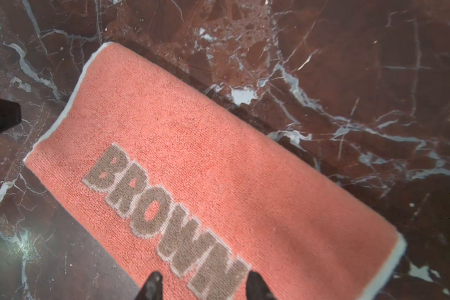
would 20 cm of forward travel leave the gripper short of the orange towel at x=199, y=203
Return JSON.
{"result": false}
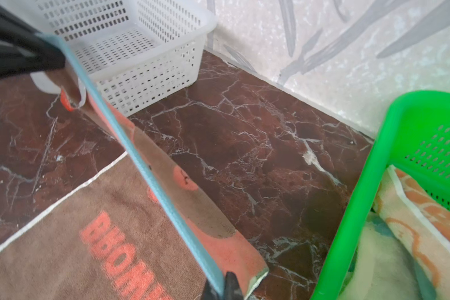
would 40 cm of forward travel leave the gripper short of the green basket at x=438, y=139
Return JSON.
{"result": false}
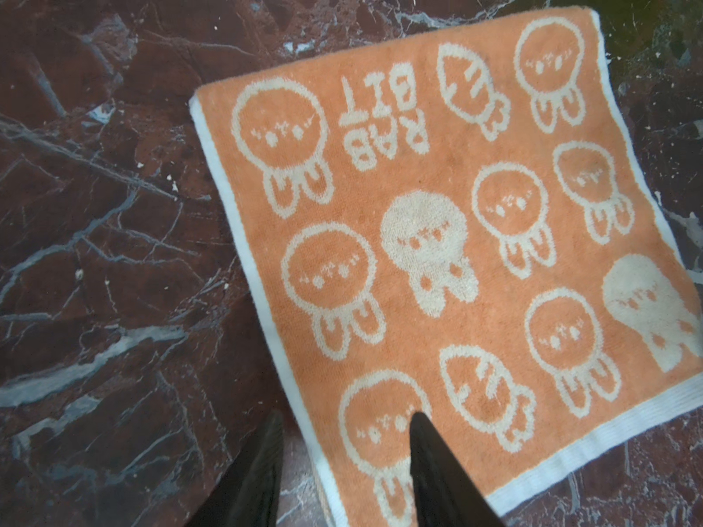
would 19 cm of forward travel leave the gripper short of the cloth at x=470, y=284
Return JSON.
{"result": false}
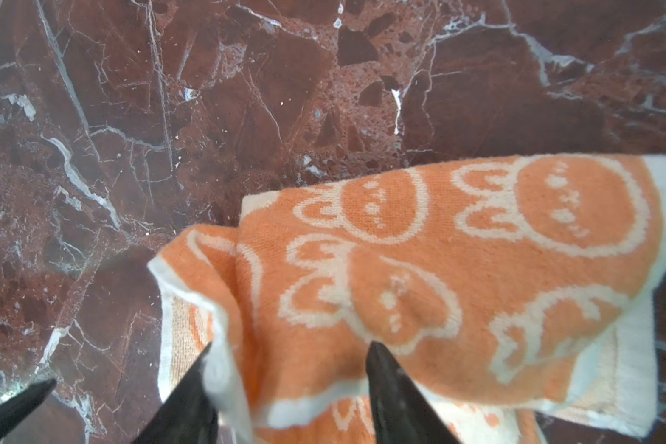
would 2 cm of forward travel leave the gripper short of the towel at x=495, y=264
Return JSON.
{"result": true}
